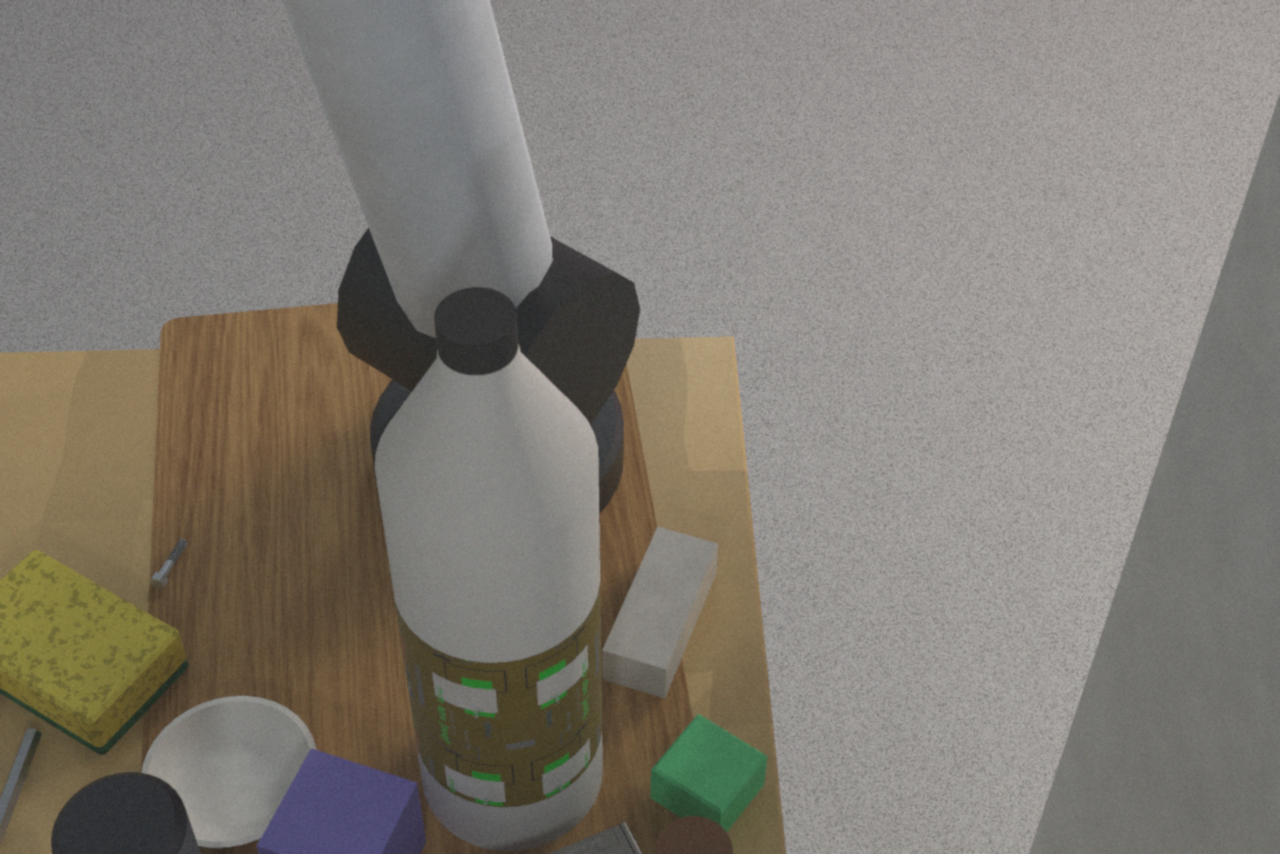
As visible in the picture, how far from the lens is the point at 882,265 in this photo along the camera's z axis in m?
2.190

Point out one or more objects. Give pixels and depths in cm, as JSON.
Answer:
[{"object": "sponge", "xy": [81, 652], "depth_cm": 91.2}, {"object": "block", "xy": [660, 612], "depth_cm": 93.8}]

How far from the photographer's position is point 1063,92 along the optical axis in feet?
7.913

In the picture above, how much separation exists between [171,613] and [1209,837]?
2.095 ft

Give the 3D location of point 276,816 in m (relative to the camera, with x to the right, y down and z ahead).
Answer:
(-0.162, 0.174, 0.827)

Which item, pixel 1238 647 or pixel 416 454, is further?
pixel 1238 647

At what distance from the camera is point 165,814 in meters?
0.736

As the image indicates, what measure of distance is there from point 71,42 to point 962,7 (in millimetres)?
1199

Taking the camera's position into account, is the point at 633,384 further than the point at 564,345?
Yes

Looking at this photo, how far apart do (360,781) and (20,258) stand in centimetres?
151.9

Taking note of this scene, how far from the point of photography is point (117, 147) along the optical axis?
2323 mm

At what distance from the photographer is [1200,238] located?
222.6 cm

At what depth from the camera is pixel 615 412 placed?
101.6cm

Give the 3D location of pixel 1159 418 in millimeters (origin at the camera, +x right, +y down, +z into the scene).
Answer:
(568, -9, 2031)

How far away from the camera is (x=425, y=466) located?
699 millimetres

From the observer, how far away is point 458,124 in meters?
0.780

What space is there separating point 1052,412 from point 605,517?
1.129 m
